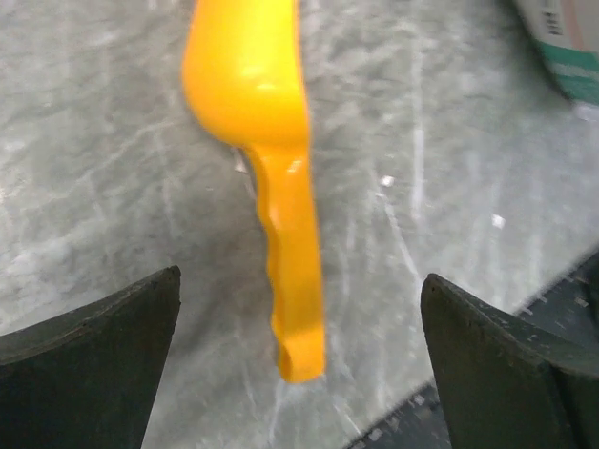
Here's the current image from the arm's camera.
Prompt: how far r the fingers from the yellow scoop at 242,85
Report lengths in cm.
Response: It's 7.6 centimeters.

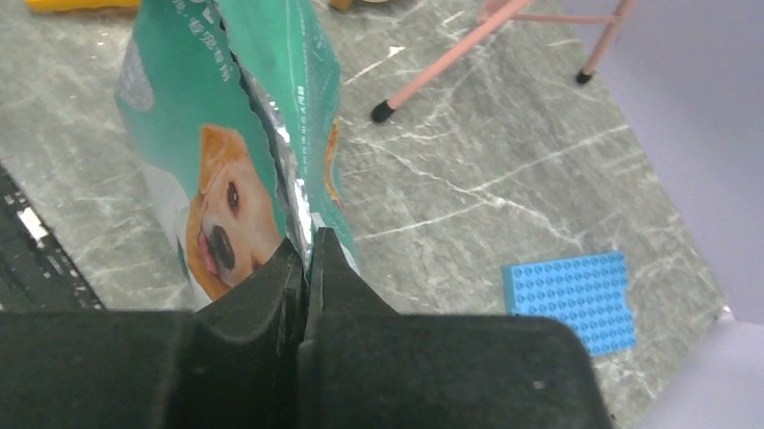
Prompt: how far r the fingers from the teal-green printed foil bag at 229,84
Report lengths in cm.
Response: It's 6.5 centimeters.

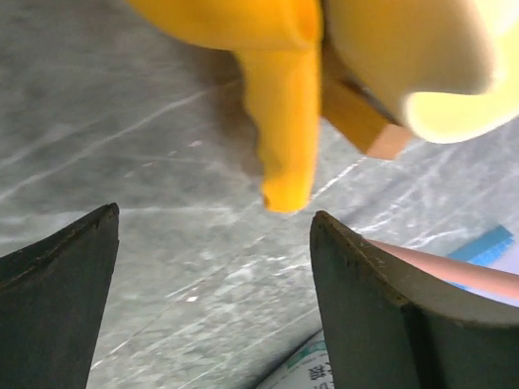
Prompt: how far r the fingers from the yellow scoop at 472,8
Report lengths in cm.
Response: It's 9.7 centimeters.

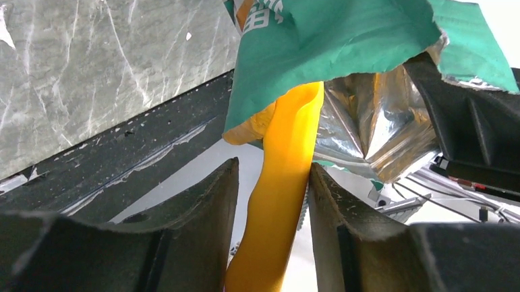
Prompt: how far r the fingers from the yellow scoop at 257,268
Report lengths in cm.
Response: It's 4.9 centimeters.

